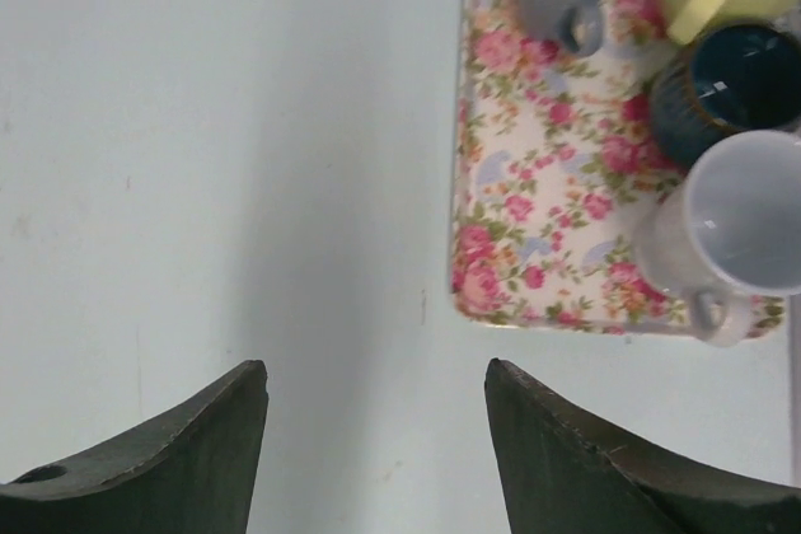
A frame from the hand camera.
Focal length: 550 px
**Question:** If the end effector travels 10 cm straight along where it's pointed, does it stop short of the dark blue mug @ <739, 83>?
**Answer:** yes

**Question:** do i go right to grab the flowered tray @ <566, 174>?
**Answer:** yes

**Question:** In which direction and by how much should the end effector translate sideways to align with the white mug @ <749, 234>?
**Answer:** 22 cm right

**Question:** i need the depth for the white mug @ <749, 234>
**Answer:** ~32 cm

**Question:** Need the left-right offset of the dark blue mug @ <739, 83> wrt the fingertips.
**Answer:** 23 cm right

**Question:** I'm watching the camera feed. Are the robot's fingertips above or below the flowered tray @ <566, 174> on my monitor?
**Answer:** below

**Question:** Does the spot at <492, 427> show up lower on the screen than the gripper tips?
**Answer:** yes

